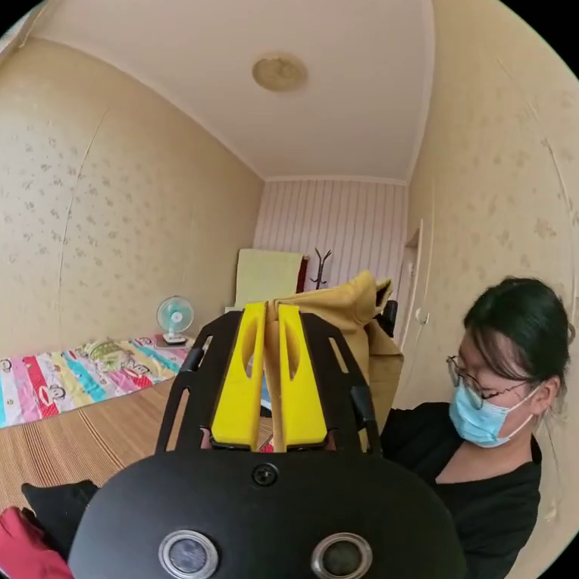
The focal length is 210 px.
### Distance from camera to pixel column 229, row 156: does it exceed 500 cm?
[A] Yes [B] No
[B] No

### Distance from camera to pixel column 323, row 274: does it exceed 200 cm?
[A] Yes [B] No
[A] Yes

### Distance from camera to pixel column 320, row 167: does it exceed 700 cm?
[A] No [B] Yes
[A] No

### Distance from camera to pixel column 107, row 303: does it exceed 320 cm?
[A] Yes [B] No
[B] No

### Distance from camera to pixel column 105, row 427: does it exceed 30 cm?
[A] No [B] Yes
[B] Yes

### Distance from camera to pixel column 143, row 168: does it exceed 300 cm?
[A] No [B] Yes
[A] No

